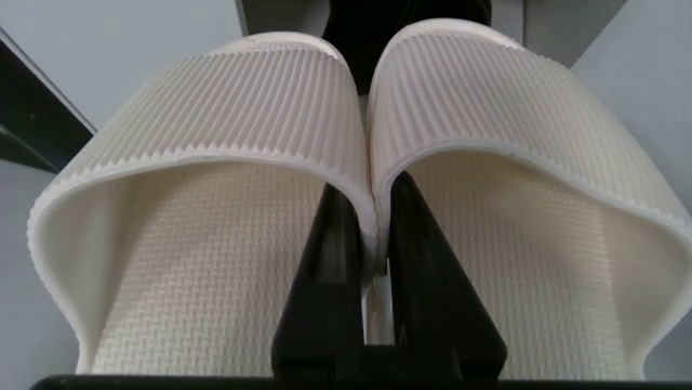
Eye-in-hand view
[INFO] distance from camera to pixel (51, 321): 60.5 cm.
